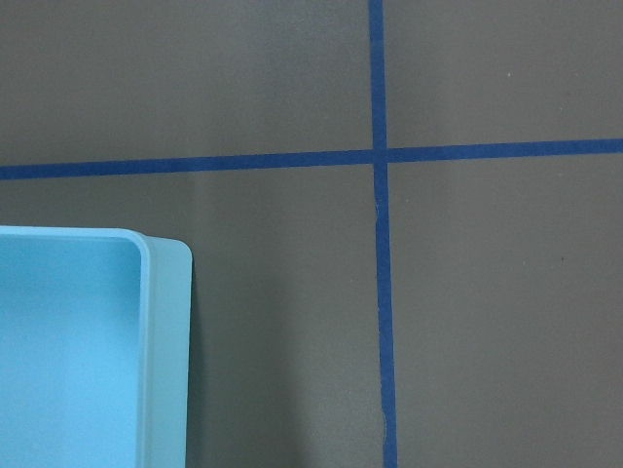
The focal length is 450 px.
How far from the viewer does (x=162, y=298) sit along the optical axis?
254mm

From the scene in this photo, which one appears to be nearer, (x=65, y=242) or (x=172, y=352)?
(x=172, y=352)

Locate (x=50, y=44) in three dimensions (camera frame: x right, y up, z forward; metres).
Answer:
(-0.196, 0.141, 0.336)

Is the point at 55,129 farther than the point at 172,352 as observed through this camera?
Yes

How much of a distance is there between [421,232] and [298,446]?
0.594ft

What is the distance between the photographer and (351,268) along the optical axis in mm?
329

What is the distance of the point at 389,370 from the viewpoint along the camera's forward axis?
1.079 ft

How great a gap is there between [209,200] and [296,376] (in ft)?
0.476

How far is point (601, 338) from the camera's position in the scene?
0.324m

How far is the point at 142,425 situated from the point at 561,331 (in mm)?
285

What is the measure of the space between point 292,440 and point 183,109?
25.7cm

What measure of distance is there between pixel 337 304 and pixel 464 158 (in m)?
0.141

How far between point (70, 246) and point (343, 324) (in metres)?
0.211

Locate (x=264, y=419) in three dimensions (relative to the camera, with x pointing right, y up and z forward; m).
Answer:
(-0.035, -0.138, 0.332)

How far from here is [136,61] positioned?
33.4 centimetres

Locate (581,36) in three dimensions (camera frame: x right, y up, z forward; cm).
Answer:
(19.6, 14.2, 32.4)

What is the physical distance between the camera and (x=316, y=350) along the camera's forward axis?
0.331 meters

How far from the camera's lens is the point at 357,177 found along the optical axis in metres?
0.329

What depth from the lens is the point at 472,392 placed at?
32.7cm

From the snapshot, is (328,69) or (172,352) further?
(328,69)

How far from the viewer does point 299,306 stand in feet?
1.085
